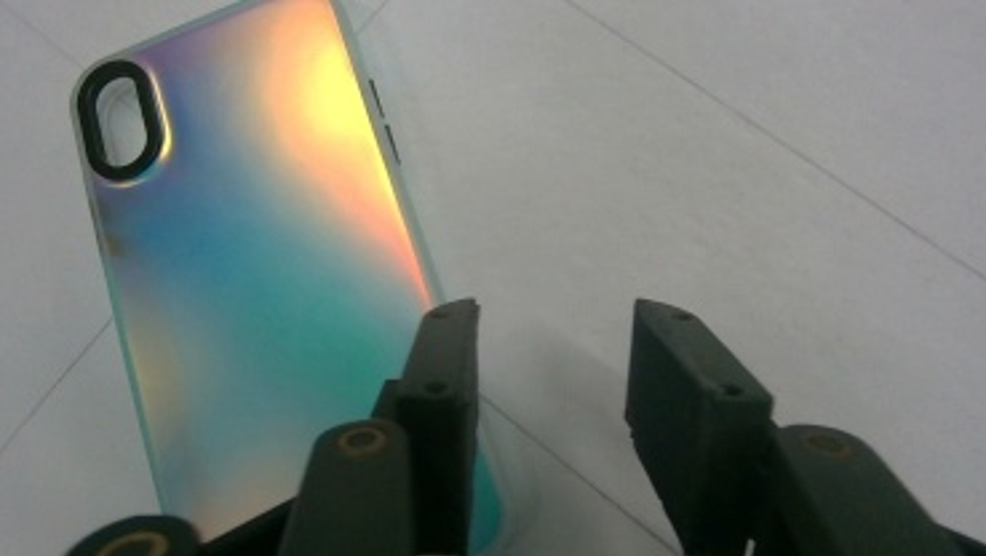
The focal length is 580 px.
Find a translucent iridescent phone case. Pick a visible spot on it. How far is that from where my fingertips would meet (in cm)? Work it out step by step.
Where the fingertips would meet: at (547, 354), depth: about 11.2 cm
Translucent iridescent phone case: at (271, 292), depth: about 14.4 cm
Ahead = object depth - fingertip depth = 14.4 - 11.2 = 3.2 cm
Right of the fingertips: about -6.6 cm
Down from the fingertips: about -1.3 cm
Straight-line distance = sqrt(ahead^2 + right^2 + down^2) = sqrt(3.2^2 + (-6.6)^2 + (-1.3)^2) = 7.4 cm
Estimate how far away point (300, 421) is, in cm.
14.0
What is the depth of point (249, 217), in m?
0.147
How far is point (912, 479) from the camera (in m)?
0.128
